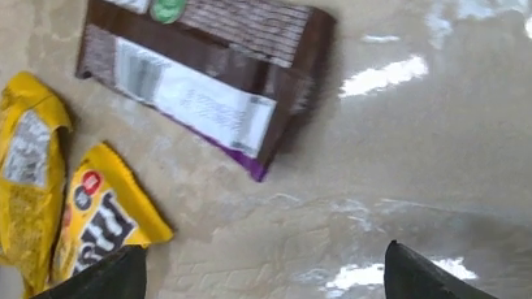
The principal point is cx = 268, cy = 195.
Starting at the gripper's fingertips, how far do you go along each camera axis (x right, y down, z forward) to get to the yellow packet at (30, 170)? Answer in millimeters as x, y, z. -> -124, -31, 120
